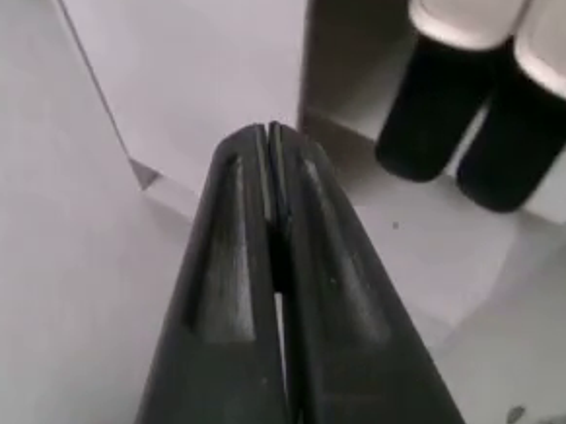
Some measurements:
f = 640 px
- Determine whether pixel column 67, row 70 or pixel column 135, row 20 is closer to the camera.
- The nearer one is pixel column 135, row 20.
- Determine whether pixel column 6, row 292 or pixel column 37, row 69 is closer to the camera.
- The nearer one is pixel column 6, row 292.
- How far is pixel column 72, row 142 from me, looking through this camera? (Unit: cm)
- That's 117.7 centimetres.
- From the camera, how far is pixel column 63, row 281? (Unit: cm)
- Looks like 107.5 centimetres.
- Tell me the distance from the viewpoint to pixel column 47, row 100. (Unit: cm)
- I'd estimate 121.3 centimetres.
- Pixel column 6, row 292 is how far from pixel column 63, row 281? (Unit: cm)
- I get 10.0 centimetres.
